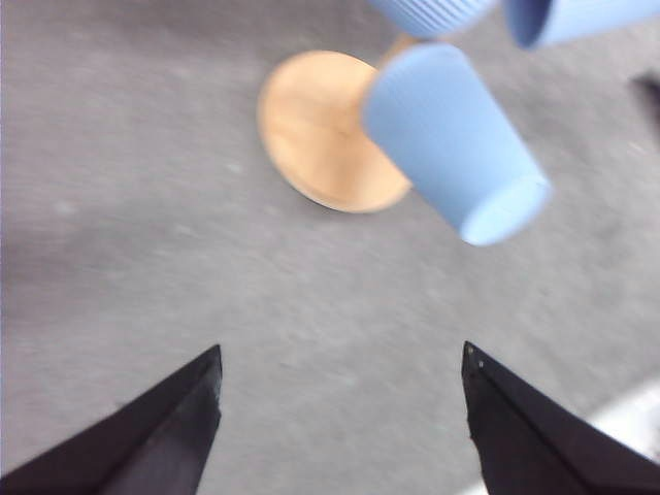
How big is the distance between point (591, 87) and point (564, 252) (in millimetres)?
245

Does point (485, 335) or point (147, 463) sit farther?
point (485, 335)

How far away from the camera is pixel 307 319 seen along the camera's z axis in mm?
376

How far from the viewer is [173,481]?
0.095 m

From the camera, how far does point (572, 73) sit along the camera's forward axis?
59.8cm

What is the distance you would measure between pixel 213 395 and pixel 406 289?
319mm

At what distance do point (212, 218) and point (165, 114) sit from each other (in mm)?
91

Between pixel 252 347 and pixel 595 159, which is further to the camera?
pixel 595 159

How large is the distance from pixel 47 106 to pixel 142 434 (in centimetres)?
33.9

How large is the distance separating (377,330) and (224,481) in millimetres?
161

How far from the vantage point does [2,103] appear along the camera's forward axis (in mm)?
327

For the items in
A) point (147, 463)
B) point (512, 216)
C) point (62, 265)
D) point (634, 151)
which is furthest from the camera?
point (634, 151)

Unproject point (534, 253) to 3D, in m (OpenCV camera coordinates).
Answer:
(0.201, 0.007, 0.495)

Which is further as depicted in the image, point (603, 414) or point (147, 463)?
point (603, 414)

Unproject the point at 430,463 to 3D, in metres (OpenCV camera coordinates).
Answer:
(0.072, 0.179, 0.388)

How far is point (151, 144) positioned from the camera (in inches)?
14.26

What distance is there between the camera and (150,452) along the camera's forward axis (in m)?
0.084

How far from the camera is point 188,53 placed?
39.3 centimetres

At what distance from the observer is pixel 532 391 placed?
10.1 centimetres

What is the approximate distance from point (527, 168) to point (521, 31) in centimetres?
9.9

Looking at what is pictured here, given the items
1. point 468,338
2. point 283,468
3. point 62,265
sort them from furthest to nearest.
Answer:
1. point 468,338
2. point 283,468
3. point 62,265

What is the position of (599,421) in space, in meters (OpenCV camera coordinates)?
(0.257, 0.175, 0.472)

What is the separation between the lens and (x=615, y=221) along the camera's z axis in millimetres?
559
